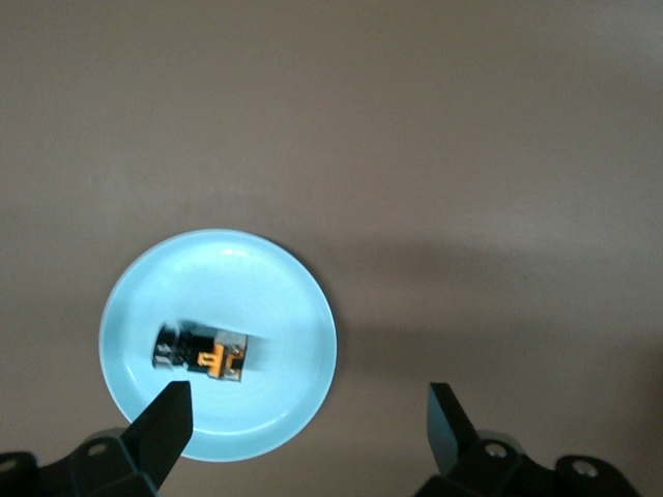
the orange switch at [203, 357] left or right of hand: left
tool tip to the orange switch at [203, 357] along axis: 0.132 m
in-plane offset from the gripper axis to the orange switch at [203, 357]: left 0.088 m, down 0.027 m
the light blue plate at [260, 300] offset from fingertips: left 0.051 m, up 0.009 m, forward 0.165 m
